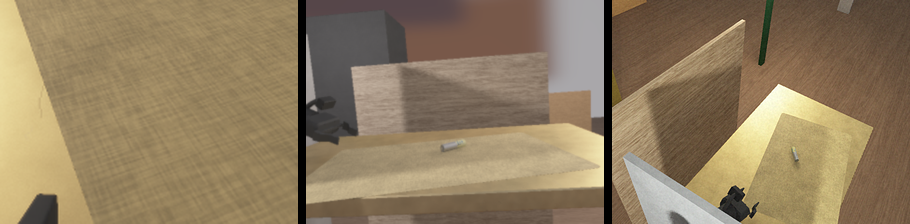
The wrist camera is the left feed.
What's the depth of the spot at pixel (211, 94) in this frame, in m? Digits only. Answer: 0.191
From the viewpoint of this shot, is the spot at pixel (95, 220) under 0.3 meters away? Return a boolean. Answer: true
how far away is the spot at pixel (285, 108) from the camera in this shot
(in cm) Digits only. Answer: 18.1
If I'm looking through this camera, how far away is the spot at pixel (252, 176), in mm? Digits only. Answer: 156
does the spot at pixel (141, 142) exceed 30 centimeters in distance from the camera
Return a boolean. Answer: false
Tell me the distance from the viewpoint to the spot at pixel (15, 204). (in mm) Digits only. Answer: 153
